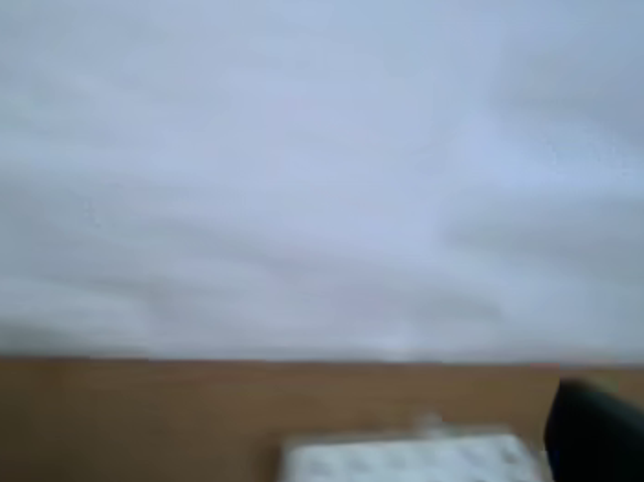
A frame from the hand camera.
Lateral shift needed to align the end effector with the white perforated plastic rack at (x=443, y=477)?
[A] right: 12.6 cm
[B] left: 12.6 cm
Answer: [A] right: 12.6 cm
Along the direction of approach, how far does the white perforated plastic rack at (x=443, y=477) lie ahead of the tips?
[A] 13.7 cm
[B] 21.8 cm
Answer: [B] 21.8 cm
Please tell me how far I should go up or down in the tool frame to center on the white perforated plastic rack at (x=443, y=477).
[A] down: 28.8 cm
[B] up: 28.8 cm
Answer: [A] down: 28.8 cm
